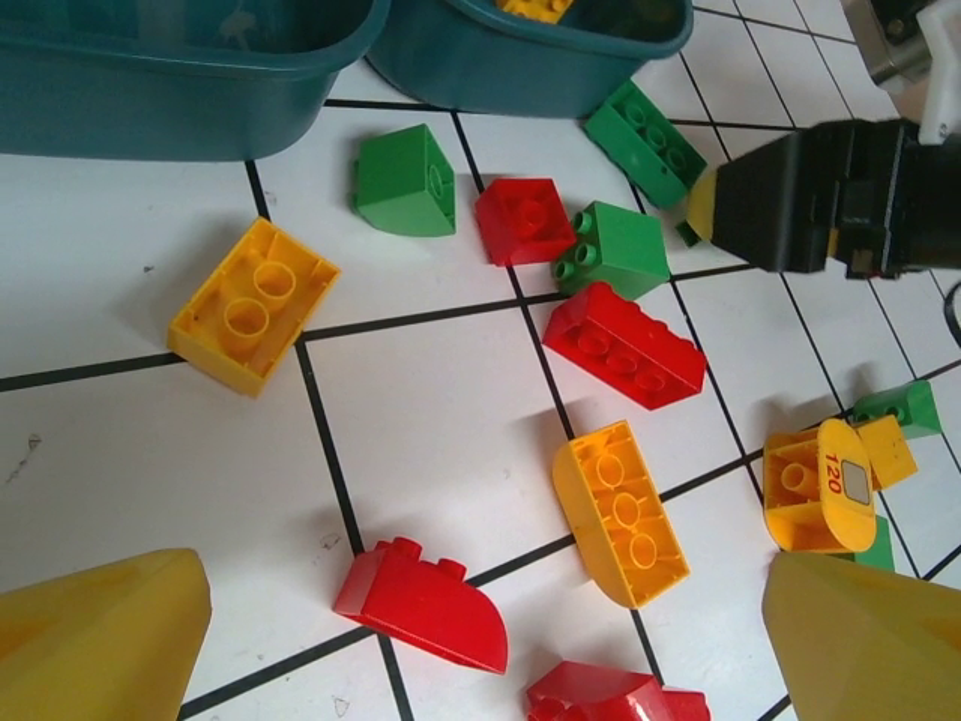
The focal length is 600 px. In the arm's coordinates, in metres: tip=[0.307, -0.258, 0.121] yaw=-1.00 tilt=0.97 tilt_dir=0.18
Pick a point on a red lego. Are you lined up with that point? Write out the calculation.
Red lego: pixel (418, 601)
Going straight down, the gripper lands at: (311, 598)
Error right in the picture ≈ 0.023 m
Error up in the picture ≈ -0.002 m
Picture right, in the arm's axes = (cos(yaw), sin(yaw)) = (cos(-1.00), sin(-1.00)) = (0.540, -0.841)
Picture up, in the arm's axes = (-sin(yaw), cos(yaw)) = (0.841, 0.540)
Move = error right × picture right + error up × picture up = 0.023 × (0.540, -0.841) + (-0.002) × (0.841, 0.540) = (0.011, -0.020) m
Target = tip + move = (0.307, -0.258) + (0.011, -0.020) = (0.318, -0.278) m
Length of the move = √(0.011² + (-0.020)²) = 0.023 m
Lined up (within 0.02 m)? 0.023 ≥ 0.02, so no
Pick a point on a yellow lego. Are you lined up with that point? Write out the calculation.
Yellow lego: pixel (248, 314)
Going straight down, the gripper lands at: (311, 598)
Error right in the picture ≈ -0.034 m
Error up in the picture ≈ 0.081 m
Picture right, in the arm's axes = (cos(yaw), sin(yaw)) = (cos(-1.00), sin(-1.00)) = (0.540, -0.841)
Picture up, in the arm's axes = (-sin(yaw), cos(yaw)) = (0.841, 0.540)
Move = error right × picture right + error up × picture up = -0.034 × (0.540, -0.841) + 0.081 × (0.841, 0.540) = (0.050, 0.072) m
Target = tip + move = (0.307, -0.258) + (0.050, 0.072) = (0.357, -0.186) m
Length of the move = √(0.050² + 0.072²) = 0.088 m
Lined up (within 0.02 m)? 0.088 ≥ 0.02, so no
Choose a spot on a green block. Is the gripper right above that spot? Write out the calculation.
Green block: pixel (406, 176)
Going straight down, the gripper lands at: (311, 598)
Error right in the picture ≈ 0.012 m
Error up in the picture ≈ 0.146 m
Picture right, in the arm's axes = (cos(yaw), sin(yaw)) = (cos(-1.00), sin(-1.00)) = (0.540, -0.841)
Picture up, in the arm's axes = (-sin(yaw), cos(yaw)) = (0.841, 0.540)
Move = error right × picture right + error up × picture up = 0.012 × (0.540, -0.841) + 0.146 × (0.841, 0.540) = (0.129, 0.069) m
Target = tip + move = (0.307, -0.258) + (0.129, 0.069) = (0.436, -0.189) m
Length of the move = √(0.129² + 0.069²) = 0.146 m
Lined up (within 0.02 m)? 0.146 ≥ 0.02, so no
